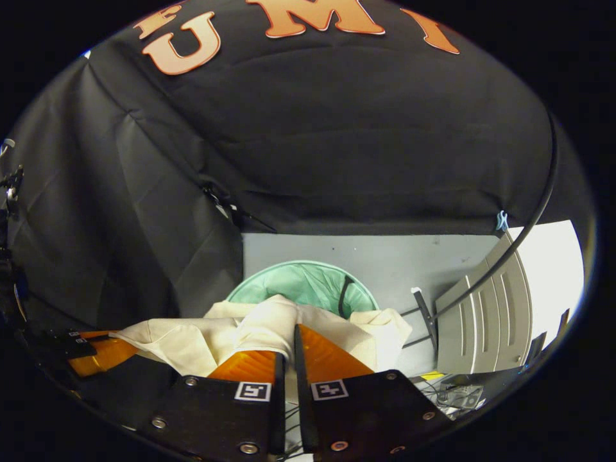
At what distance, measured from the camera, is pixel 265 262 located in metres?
1.012

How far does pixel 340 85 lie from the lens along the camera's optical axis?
45.4 cm

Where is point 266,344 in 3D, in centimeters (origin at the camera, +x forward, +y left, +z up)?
(10.7, 2.4, -8.1)

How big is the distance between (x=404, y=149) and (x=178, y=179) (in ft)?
2.981

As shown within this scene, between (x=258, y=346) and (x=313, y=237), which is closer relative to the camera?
(x=258, y=346)

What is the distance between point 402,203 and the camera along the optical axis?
829mm

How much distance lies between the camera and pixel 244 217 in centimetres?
102.2

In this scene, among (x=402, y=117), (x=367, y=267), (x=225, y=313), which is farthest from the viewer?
(x=367, y=267)

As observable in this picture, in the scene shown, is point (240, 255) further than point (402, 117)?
Yes

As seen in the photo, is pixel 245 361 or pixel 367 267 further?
pixel 367 267

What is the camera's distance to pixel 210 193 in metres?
0.875

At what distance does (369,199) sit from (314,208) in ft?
0.830

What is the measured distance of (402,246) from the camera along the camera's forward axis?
94.8 centimetres

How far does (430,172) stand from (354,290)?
62.0cm

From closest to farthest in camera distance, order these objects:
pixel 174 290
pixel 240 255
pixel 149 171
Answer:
pixel 149 171
pixel 174 290
pixel 240 255

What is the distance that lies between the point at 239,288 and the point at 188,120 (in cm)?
74.5

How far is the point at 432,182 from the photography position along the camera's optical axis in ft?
2.328

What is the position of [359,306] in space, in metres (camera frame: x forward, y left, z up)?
(0.400, -0.115, -0.181)

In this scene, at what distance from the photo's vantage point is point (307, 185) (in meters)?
0.814

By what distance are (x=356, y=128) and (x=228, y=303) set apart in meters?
0.698

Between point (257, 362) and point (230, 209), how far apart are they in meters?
0.993

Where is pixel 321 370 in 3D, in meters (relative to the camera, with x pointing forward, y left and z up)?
(0.077, -0.009, -0.076)

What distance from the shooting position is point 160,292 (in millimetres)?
635
